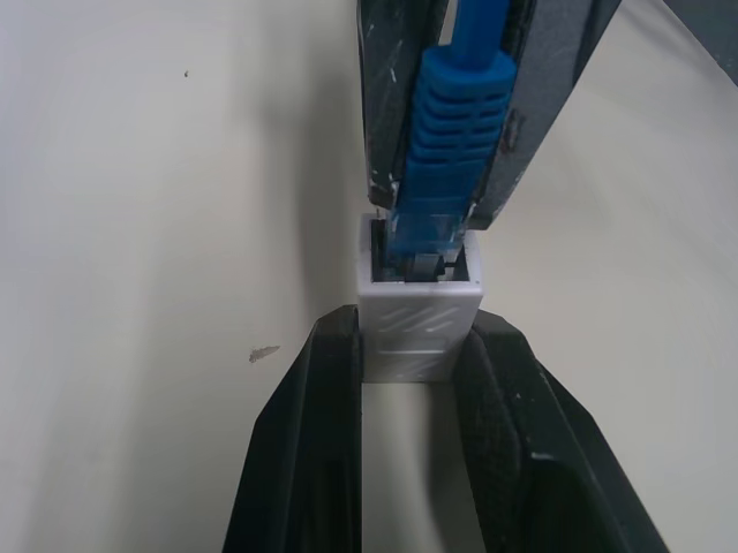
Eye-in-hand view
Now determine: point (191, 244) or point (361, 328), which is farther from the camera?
point (191, 244)
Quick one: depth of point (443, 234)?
roughly 6.9 cm
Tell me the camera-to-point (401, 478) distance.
roughly 8.8 cm
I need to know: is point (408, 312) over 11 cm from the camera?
nope
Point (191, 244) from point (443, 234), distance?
roughly 7.8 cm
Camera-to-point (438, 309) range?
roughly 7.7 cm
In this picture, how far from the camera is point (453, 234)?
roughly 6.9 cm
